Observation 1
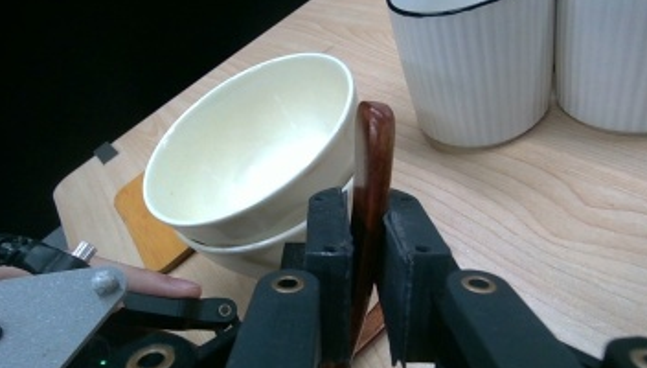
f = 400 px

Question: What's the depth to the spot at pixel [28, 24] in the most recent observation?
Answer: about 860 millimeters

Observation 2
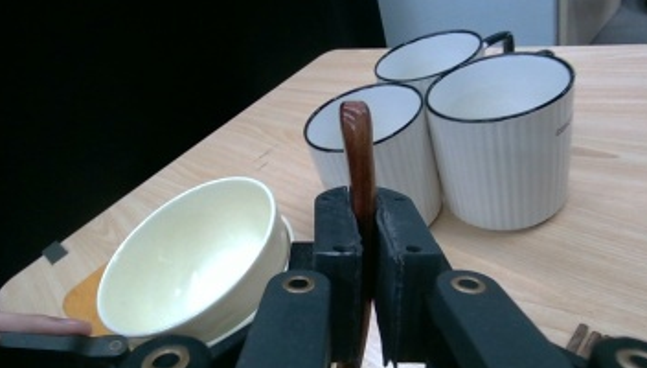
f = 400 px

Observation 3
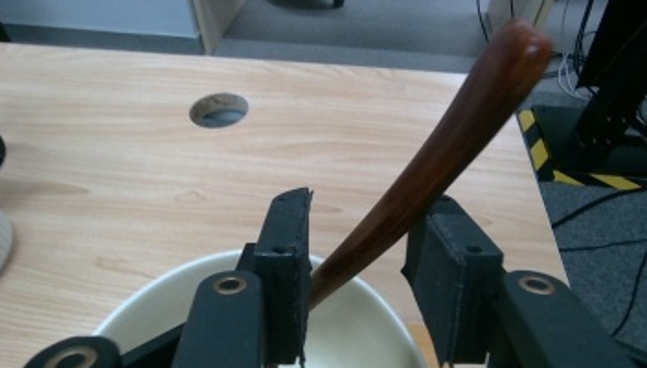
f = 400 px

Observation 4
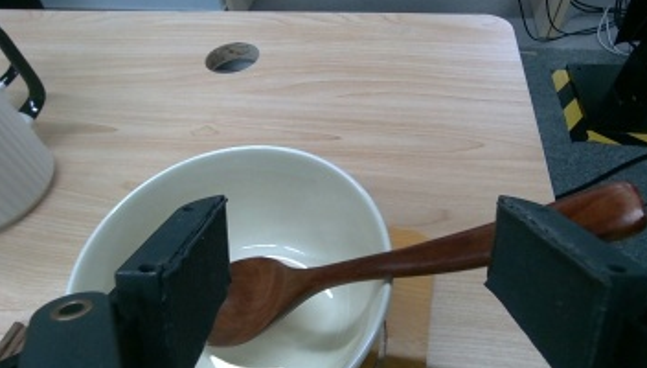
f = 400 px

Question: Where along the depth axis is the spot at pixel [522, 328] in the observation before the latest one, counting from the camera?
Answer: about 60 millimeters

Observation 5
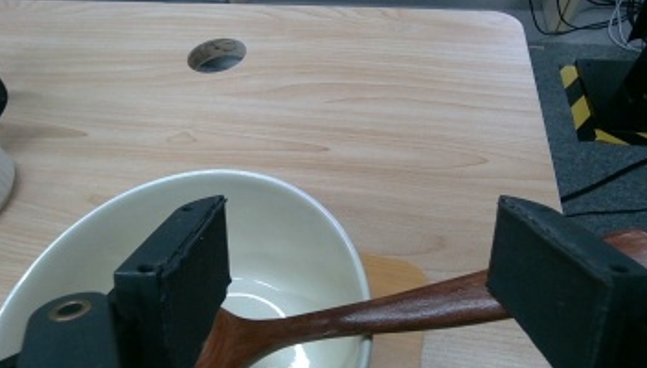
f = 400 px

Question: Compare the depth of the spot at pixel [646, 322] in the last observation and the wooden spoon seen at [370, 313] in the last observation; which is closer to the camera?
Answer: the spot at pixel [646, 322] in the last observation

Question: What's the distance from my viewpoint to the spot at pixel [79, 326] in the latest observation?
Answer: about 60 millimeters

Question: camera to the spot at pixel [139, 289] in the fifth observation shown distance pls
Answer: about 65 millimeters

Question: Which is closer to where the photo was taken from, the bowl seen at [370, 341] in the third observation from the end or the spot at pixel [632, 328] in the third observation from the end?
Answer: the bowl seen at [370, 341] in the third observation from the end

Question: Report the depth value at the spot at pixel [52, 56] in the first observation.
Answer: about 905 millimeters

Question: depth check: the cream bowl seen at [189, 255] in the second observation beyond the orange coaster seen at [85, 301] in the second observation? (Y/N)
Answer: N

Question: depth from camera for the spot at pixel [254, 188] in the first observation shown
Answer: about 249 millimeters

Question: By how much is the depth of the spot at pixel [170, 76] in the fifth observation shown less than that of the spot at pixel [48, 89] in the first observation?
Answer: 587 millimeters

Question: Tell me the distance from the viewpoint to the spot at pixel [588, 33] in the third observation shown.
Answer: about 1461 millimeters

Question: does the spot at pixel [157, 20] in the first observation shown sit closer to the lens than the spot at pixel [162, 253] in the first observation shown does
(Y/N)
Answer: N

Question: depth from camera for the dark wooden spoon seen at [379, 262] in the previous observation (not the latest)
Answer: about 140 millimeters

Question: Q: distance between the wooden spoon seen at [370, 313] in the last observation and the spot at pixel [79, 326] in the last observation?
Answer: about 76 millimeters

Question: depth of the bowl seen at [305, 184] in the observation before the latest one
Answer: about 187 millimeters

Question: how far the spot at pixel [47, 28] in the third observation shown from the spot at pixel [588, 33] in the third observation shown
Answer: about 2029 millimeters

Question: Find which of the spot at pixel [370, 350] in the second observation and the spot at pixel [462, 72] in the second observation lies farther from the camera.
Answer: the spot at pixel [462, 72] in the second observation

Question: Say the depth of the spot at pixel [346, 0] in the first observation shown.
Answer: about 515 millimeters

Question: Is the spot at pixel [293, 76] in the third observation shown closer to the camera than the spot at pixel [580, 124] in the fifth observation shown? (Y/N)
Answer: Y

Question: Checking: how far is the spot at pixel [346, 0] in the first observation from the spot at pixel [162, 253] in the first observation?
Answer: about 391 millimeters

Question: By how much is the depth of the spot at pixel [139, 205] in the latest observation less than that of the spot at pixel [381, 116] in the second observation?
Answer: 158 millimeters

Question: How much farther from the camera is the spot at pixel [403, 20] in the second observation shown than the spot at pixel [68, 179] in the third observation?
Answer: 1502 millimeters

